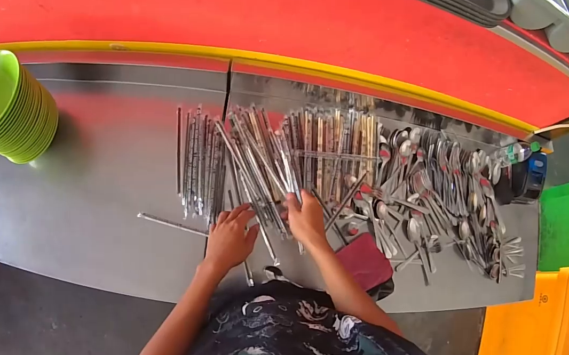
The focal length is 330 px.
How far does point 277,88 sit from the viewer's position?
75.7cm

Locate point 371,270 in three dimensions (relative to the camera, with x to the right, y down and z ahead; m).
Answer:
(0.185, 0.197, 0.658)

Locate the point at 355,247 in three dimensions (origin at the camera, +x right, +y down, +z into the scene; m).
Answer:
(0.154, 0.150, 0.680)

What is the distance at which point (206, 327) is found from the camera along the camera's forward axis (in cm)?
43.7

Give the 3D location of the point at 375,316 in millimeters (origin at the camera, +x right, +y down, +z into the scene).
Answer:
(140, 210, 452)

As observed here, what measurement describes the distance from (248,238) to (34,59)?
0.684 meters

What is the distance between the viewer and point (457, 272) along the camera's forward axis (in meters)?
0.745

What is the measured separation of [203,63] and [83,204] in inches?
15.87

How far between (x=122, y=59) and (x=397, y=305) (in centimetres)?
85.4

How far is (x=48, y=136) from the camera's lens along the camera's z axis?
55.3 cm

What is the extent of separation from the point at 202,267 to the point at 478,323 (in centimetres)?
189.4

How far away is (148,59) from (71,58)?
0.199 meters

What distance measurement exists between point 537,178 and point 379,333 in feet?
2.693

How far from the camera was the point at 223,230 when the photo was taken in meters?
0.563

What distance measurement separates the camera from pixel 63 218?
1.936 feet

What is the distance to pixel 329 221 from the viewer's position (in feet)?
2.266

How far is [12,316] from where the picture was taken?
1123mm

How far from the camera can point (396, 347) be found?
30.1 cm
